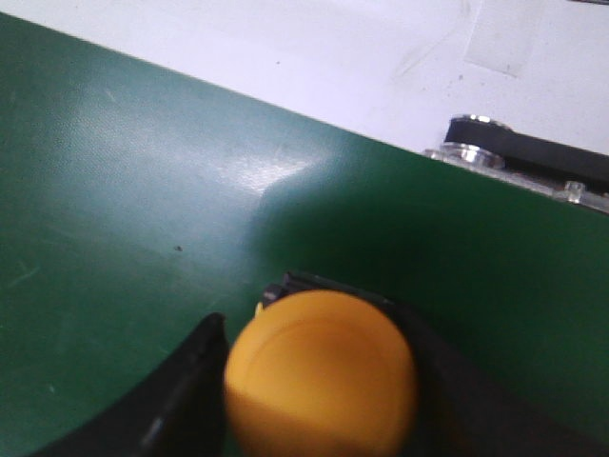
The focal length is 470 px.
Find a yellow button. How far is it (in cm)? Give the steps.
Pixel: (320, 380)
Edge pixels: (225, 373), (415, 373)
Size in the image = 415 - 225 = 190 px
Real size ≈ 3.4 cm
Depth = focal length · real size / size in the image = 470 · 3.4 / 190 = 8.4 cm
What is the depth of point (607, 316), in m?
0.161
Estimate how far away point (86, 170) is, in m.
0.165
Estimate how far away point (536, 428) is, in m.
0.065
